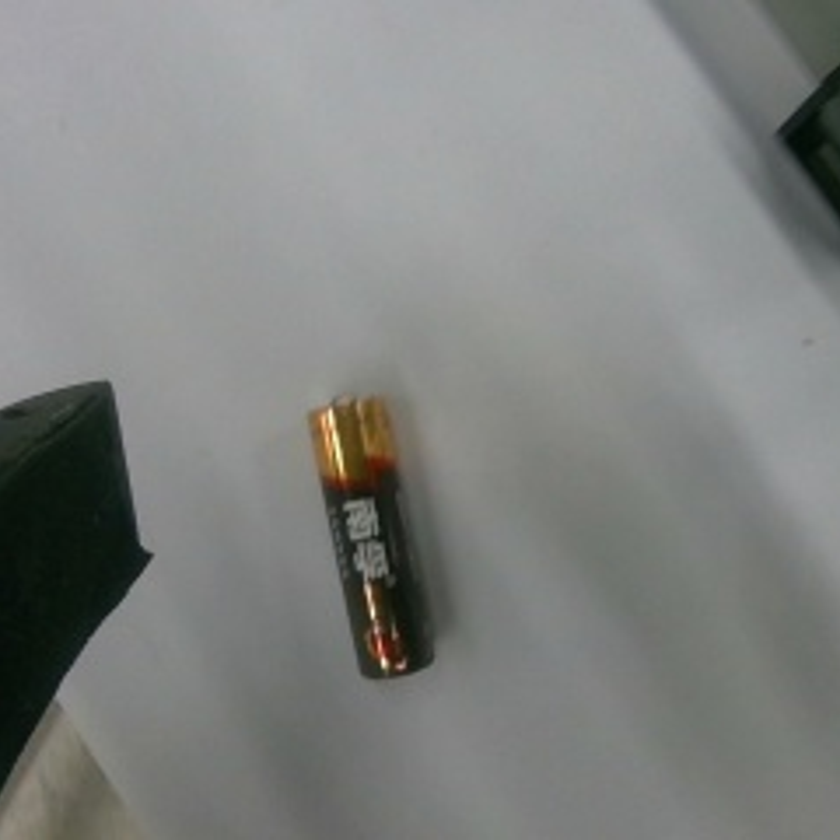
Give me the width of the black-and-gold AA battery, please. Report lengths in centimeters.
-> 1.3cm
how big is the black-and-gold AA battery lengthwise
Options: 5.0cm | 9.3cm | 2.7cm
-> 5.0cm
